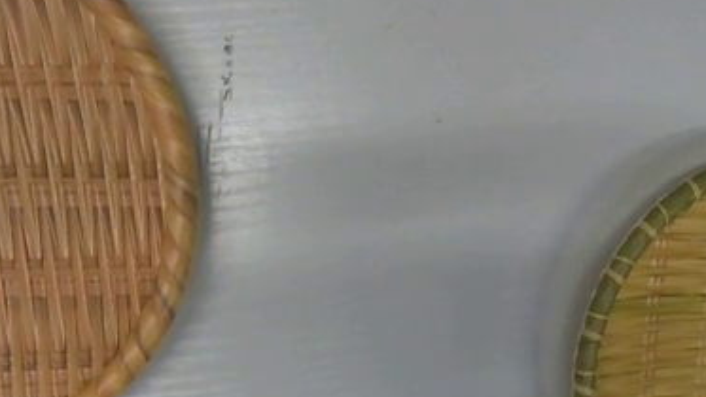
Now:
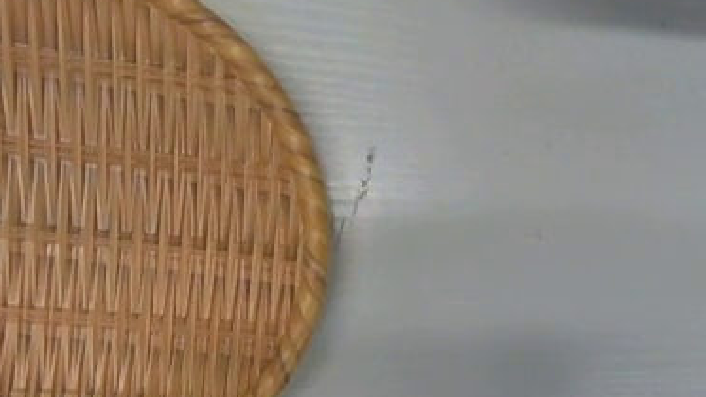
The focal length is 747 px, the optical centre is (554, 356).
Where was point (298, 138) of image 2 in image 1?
[129, 31]
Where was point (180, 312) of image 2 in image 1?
[34, 254]
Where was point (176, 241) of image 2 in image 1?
[10, 171]
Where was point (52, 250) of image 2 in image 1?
out of view
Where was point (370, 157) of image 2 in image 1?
[227, 49]
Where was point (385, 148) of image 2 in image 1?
[243, 36]
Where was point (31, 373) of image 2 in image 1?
out of view
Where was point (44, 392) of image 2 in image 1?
out of view
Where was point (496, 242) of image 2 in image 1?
[391, 134]
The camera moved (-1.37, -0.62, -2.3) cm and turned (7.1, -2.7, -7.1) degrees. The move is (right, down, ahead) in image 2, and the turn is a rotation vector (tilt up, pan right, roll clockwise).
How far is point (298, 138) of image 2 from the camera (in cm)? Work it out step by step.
In image 1: (129, 31)
Lens distortion: small
With the camera's turn undone = (129, 31) rotated by (-7.1, 2.7, 7.1) degrees = (227, 98)
Shift in x = 227 - 298 = -71 px
Pixels from centre = 227 - 554 = -327 px
Depth = (focal length * move right - pixels from centre * move ahead) / shift = (747 * (-1.37) - (-327) * (-2.3)) / (-71) = (-1023.39 - 752.1) / (-71) = -1775.49 / (-71) = 25.0 cm
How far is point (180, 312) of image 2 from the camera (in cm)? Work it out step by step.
In image 1: (34, 254)
Lens distortion: too large to triangulate
Depth: about 25.2 cm
